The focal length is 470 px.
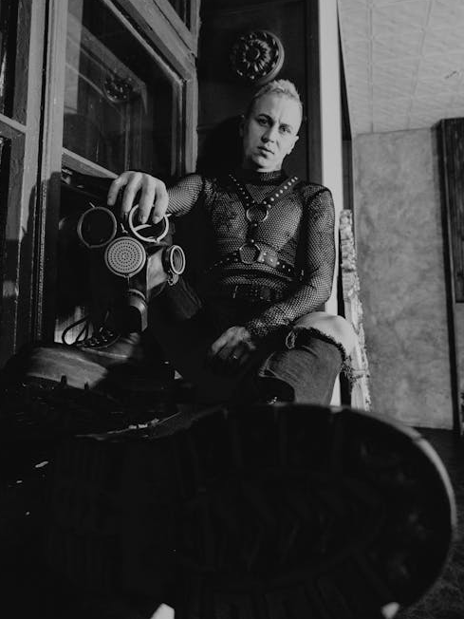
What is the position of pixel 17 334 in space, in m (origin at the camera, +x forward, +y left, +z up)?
(1.03, 0.47, -0.06)

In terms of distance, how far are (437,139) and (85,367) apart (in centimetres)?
450

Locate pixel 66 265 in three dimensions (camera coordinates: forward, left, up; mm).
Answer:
(1208, 426, 114)

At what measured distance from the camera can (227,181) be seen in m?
1.28

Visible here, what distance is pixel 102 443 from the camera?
0.54 metres

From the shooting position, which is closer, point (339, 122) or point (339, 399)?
point (339, 399)

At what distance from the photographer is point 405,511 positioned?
16.1 inches

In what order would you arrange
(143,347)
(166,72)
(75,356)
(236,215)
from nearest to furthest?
(75,356)
(143,347)
(236,215)
(166,72)

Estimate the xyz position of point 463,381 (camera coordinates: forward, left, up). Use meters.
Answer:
(4.07, -2.01, -0.62)

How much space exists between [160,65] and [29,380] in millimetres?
1517

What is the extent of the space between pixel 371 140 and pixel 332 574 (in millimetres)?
4689

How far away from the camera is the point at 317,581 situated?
43 cm

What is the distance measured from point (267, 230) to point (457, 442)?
2.92 m

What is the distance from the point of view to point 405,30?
312 centimetres

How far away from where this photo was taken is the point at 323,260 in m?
1.15

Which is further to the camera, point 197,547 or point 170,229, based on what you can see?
point 170,229

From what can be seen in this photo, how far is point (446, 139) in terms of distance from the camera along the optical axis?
4.26 m

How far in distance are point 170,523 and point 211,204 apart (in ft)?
3.00

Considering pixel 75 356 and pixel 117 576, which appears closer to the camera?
pixel 117 576

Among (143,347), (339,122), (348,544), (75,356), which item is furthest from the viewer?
(339,122)

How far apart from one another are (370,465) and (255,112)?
112cm

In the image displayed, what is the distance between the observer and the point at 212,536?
0.46 m

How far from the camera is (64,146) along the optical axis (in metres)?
1.24
